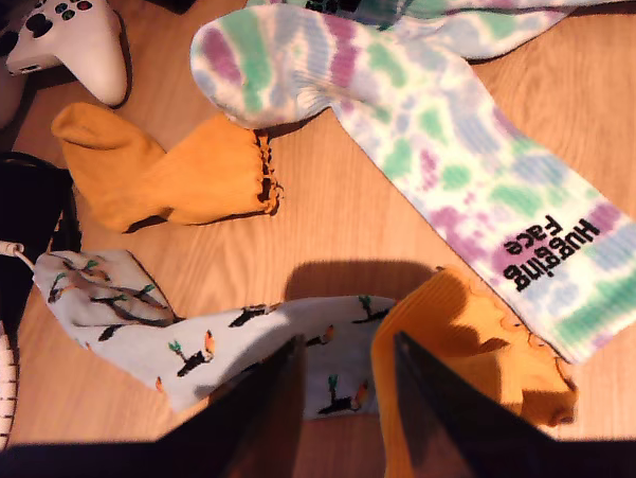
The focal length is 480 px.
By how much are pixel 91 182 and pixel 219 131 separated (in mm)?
139

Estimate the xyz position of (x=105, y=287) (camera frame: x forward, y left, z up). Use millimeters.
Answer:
(289, 126, -29)

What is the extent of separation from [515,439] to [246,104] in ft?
0.821

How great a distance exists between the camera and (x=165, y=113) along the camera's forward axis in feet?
1.259

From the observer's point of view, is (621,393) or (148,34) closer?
(621,393)

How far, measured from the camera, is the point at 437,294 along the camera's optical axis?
0.766 ft

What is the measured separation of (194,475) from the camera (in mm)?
62

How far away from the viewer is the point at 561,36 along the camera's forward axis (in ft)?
0.959

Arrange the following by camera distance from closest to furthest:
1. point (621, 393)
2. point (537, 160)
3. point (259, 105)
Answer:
point (621, 393), point (537, 160), point (259, 105)

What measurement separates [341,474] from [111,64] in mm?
344

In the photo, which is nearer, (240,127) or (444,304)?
(444,304)

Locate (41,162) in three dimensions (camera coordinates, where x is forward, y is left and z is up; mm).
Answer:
(398, 224, 62)

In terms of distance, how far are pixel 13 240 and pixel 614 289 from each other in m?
0.408

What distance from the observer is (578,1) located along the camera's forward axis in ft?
0.919

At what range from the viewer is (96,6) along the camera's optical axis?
39.9cm

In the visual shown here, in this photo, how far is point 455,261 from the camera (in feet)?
0.881

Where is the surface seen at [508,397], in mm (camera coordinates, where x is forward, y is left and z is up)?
(199, -80, -67)

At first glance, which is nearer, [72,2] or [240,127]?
[240,127]

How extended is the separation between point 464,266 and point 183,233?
0.629ft

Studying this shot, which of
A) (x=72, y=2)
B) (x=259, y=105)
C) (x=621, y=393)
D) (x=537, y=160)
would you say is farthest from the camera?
(x=72, y=2)

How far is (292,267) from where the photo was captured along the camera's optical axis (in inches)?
11.88

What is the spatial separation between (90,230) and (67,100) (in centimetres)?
13.8

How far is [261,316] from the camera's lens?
0.813ft
